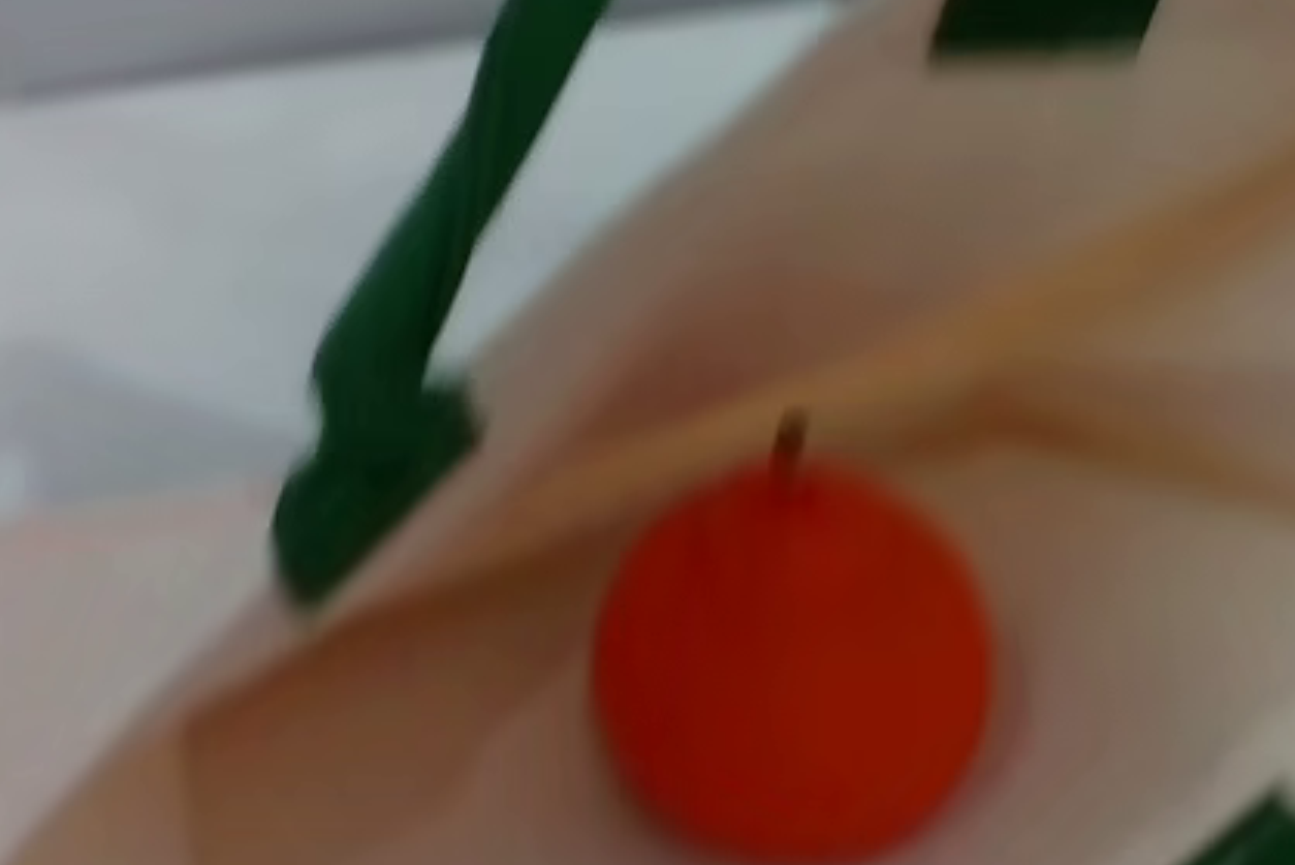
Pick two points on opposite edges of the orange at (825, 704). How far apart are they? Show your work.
True span: about 8.5 cm
Edge pixels: (649, 527), (936, 815)
Span in pixels = sqrt((936 - 649)^2 + (815 - 527)^2) = 407 px
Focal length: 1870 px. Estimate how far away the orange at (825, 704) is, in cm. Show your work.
Depth = focal length * true span / span in pixels = 1870 * 8.5 / 407 = 39.1 cm
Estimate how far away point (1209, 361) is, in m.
0.420
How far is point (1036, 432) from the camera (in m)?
0.459
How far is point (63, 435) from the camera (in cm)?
54.8
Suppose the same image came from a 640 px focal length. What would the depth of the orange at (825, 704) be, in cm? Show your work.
Depth = focal length * true span / span in pixels = 640 * 8.5 / 407 = 13.4 cm
